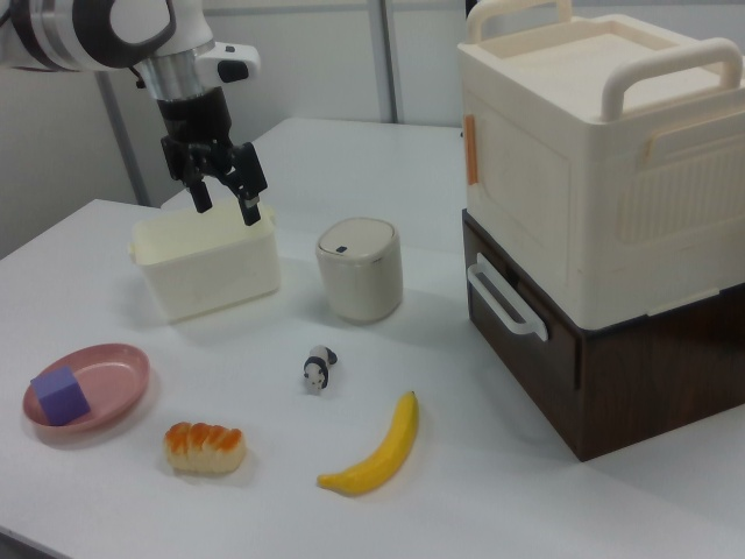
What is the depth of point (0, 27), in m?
0.690
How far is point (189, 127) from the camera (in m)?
0.796
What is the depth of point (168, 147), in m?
0.877
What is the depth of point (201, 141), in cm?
80.7
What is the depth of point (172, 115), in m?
0.793
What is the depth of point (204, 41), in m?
0.771
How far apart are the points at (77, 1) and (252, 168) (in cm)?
25.2
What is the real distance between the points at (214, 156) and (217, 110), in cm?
5.6
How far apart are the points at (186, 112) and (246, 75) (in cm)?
7.8
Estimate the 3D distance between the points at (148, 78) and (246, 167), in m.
0.140
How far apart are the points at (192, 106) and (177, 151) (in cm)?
11.0
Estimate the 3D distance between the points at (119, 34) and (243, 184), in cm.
21.9
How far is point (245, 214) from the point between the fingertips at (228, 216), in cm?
5.2
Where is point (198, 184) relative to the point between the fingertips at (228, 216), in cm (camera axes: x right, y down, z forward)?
-4.0, -4.1, 0.7
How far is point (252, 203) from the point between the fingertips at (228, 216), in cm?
6.1
